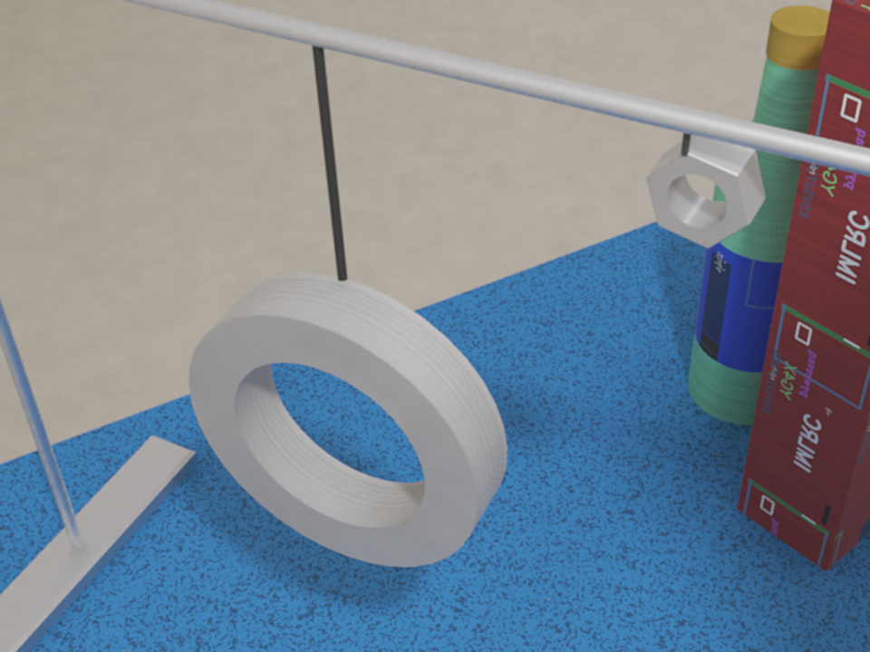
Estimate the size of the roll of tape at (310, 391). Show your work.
Physical span ≈ 11.0 cm
Endpoints: (213, 326), (486, 508)
Span in the image = √((486 − 213)² + (508 − 326)²) = 328 px
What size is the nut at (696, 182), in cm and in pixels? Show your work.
Physical span ≈ 2.8 cm
Endpoints: (656, 164), (756, 210)
Span in the image = √((756 − 656)² + (210 − 164)²) = 110 px
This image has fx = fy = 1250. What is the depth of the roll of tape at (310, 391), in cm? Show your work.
Distance = focal length × physical span / span in the image = 1250 × 11.0 / 328 = 41.9 cm
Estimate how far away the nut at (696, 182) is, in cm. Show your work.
Distance = focal length × physical span / span in the image = 1250 × 2.8 / 110 = 31.8 cm
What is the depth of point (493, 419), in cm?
41.4
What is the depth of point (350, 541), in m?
0.462
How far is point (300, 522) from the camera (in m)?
0.470
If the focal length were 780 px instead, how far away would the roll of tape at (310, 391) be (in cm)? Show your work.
Distance = focal length × physical span / span in the image = 780 × 11.0 / 328 = 26.2 cm
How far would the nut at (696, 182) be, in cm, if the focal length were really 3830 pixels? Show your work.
Distance = focal length × physical span / span in the image = 3830 × 2.8 / 110 = 97.5 cm
